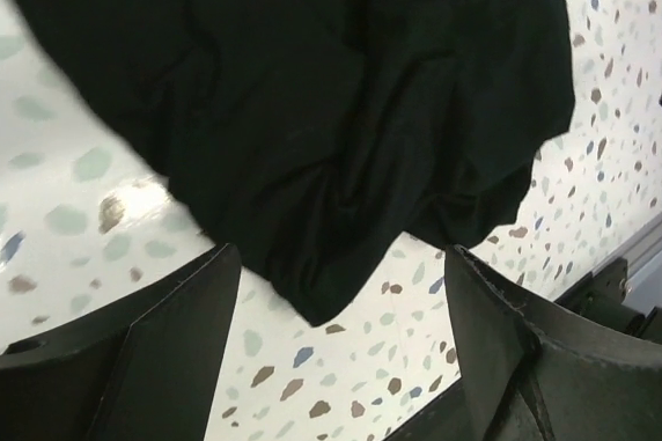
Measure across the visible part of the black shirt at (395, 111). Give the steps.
True size: about 28.4 cm
Edges: (94, 111), (572, 111)
Size in the image = 572 - 94 = 478 px
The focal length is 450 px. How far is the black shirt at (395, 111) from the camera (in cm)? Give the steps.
Distance from the camera = focal length * true size / size in the image = 450 * 28.4 / 478 = 26.7 cm
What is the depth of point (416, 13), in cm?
25.9
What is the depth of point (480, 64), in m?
0.273
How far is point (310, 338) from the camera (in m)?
0.334
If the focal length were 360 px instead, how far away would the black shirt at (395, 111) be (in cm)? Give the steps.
Distance from the camera = focal length * true size / size in the image = 360 * 28.4 / 478 = 21.4 cm
